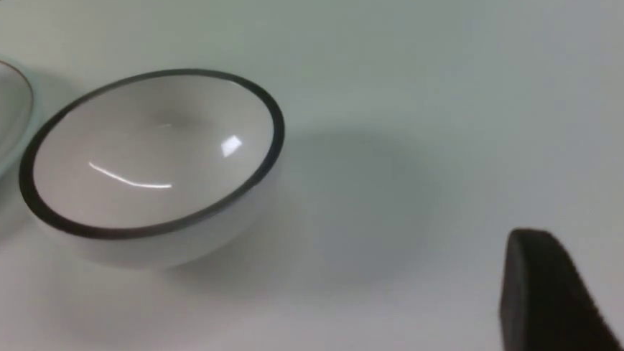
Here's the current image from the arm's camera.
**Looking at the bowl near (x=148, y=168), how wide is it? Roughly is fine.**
11 cm

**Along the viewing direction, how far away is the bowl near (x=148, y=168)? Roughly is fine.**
32 cm

